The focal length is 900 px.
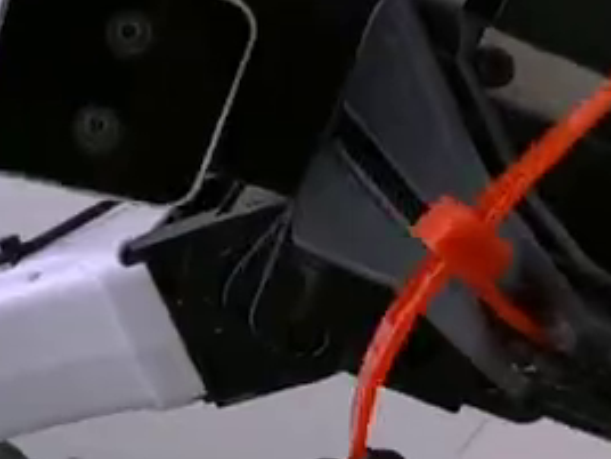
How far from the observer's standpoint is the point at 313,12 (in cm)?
17.2

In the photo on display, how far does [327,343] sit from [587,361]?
0.290ft

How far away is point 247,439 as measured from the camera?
2.930 ft

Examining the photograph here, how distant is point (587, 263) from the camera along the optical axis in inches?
3.94

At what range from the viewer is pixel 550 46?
0.509 feet

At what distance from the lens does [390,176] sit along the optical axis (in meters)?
0.137

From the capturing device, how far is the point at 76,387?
0.964 feet

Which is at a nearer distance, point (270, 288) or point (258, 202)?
point (270, 288)

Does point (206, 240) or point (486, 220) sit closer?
point (486, 220)

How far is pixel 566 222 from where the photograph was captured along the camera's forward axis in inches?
5.67

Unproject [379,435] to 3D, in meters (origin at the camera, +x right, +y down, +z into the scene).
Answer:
(0.074, 0.202, 0.895)

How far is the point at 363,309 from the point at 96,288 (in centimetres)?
12.9

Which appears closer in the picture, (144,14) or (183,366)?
(144,14)

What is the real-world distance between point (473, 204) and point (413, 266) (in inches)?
0.61

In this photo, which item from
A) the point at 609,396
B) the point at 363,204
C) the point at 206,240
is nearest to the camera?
the point at 609,396

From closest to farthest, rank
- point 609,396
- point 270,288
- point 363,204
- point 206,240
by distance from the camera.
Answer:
point 609,396
point 363,204
point 270,288
point 206,240

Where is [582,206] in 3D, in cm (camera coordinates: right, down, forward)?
(4.5, -0.4, 14.3)

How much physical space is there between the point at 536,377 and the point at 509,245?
17 millimetres

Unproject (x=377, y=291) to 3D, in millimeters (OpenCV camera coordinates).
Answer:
(14, 11, 170)

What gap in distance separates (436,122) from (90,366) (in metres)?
0.196

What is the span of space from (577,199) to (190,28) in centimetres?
7.1

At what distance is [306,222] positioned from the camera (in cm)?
15.8

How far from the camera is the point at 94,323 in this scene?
0.282 m
